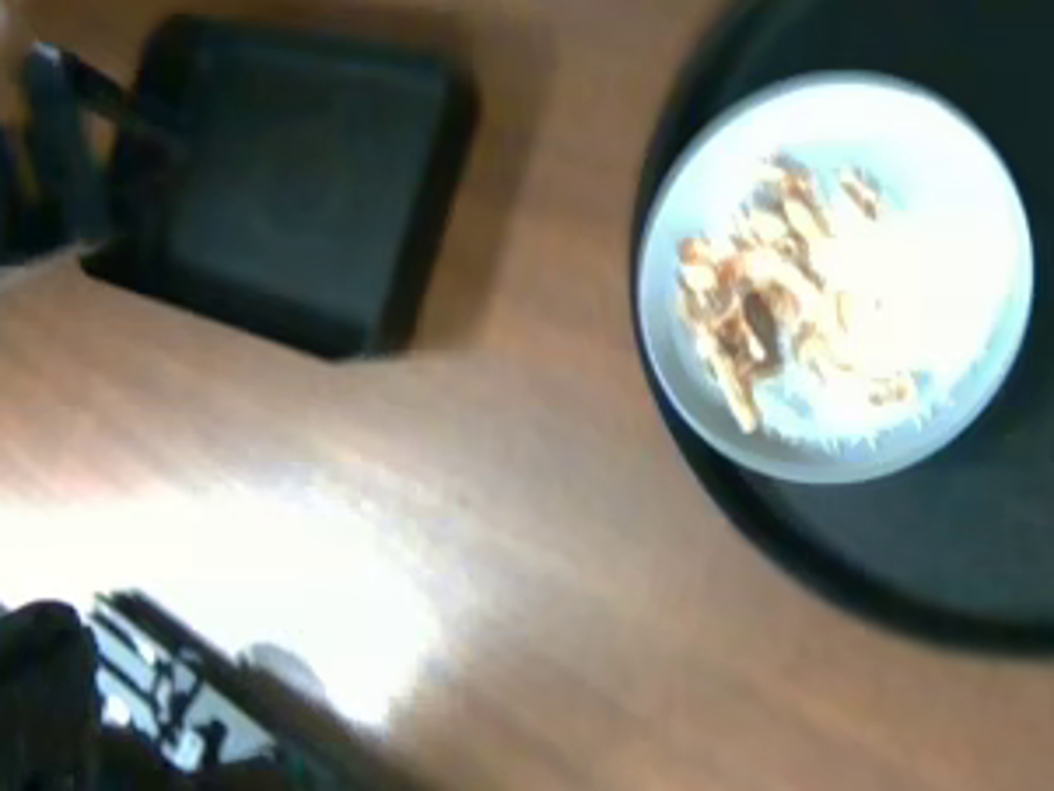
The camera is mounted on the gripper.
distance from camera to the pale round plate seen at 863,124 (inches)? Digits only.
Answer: 21.4
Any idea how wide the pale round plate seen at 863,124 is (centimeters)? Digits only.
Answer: 18.7
